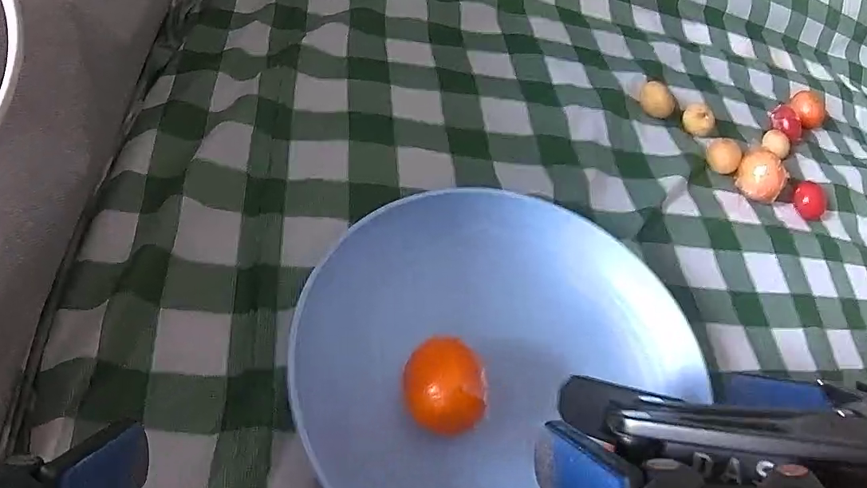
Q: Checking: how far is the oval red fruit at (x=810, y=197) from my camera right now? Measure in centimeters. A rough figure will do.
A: The camera is 34 centimeters from the oval red fruit at (x=810, y=197).
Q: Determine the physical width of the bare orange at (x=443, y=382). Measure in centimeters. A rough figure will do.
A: Something like 3 centimeters.
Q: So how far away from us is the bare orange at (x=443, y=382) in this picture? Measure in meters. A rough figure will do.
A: 0.21 meters or so.
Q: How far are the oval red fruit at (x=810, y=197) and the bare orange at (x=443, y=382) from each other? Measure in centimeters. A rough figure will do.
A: About 35 centimeters.
